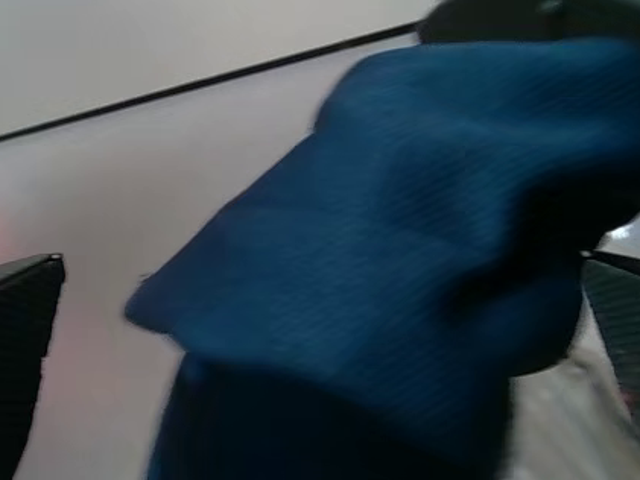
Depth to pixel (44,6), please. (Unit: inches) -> 81 inches
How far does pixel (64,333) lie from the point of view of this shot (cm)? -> 132 centimetres
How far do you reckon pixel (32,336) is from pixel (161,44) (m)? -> 2.20 metres
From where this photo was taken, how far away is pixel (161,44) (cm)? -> 210 centimetres
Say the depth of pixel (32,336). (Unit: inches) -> 3 inches
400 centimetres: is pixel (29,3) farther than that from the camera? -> No
